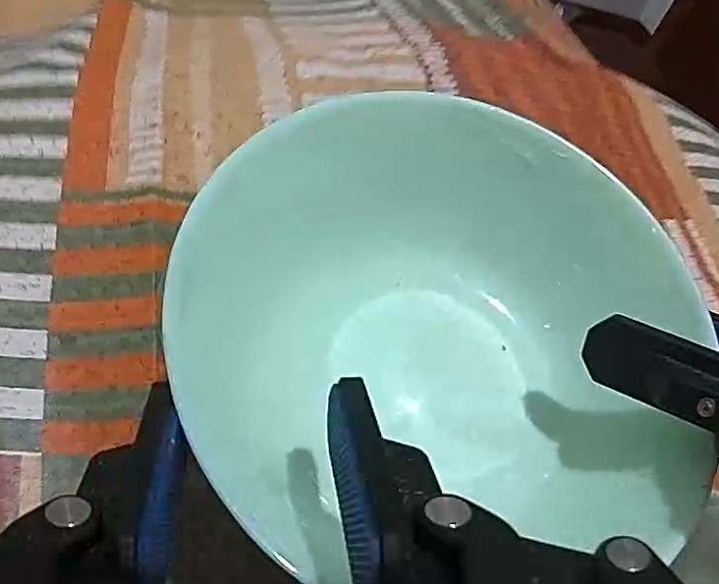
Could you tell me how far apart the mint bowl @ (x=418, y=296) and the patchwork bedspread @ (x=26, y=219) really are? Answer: 0.167 metres.
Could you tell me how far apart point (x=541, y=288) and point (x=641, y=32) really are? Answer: 2.435 metres.
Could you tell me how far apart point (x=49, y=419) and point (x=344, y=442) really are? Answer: 0.141 metres.
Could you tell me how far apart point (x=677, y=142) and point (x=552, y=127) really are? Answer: 0.152 metres.
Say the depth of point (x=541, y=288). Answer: 0.185 metres.
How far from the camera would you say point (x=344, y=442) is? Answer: 0.104 metres.
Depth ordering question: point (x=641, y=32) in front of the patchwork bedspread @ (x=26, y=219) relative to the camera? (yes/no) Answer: No.
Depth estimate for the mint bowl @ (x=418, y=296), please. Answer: 0.182 metres.
